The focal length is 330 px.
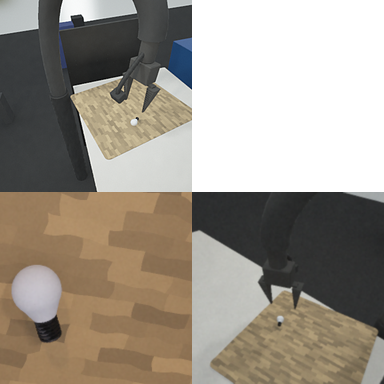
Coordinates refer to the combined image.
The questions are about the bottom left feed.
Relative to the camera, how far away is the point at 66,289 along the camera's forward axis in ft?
0.567

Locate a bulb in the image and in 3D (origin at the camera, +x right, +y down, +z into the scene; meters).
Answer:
(39, 300), at (-0.025, 0.005, 0.147)

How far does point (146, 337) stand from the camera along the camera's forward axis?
19.2cm

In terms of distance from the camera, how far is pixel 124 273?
0.174m

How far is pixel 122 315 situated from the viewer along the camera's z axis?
0.604ft
